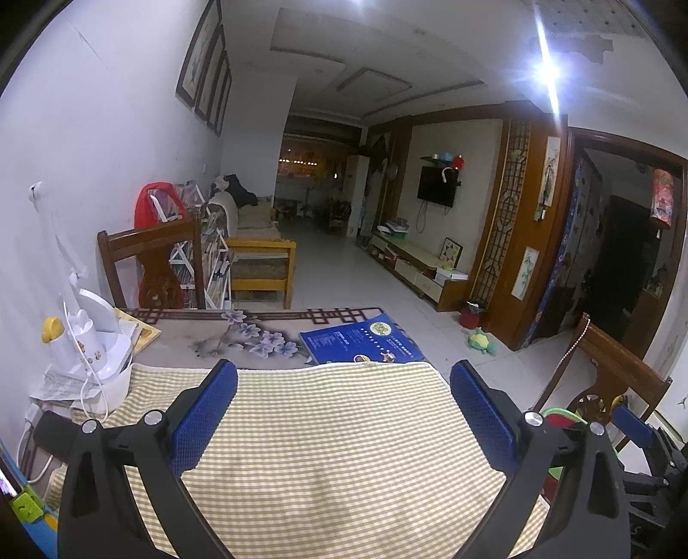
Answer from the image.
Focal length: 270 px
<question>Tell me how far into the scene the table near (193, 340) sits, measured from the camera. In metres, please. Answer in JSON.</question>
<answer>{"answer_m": 0.53}</answer>
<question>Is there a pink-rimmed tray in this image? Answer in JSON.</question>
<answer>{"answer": false}</answer>
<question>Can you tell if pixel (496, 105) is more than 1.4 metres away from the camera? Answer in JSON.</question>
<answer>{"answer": true}</answer>
